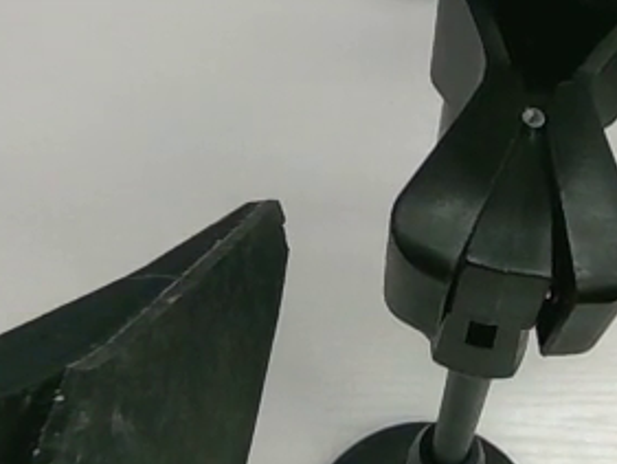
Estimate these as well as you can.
Input: For this image, determine the depth of the point at (80,242).
(A) 79 centimetres
(B) 49 centimetres
Output: B
Input: Distance from camera to the point at (271,181): does it exceed 20 centimetres?
(A) Yes
(B) No
Output: A
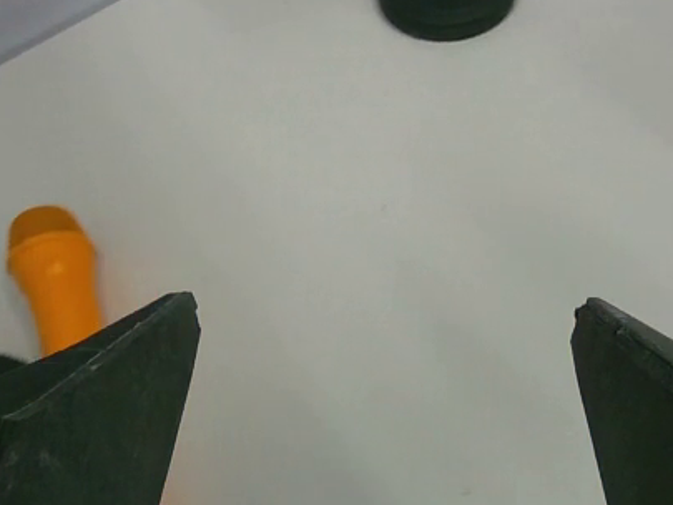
Input: For this image, determine the depth of the point at (441,482).
(A) 4 centimetres
(B) 16 centimetres
(C) 33 centimetres
(D) 8 centimetres
Output: C
Input: Distance from camera to the point at (155,318): does it exceed 30 centimetres?
(A) Yes
(B) No
Output: B
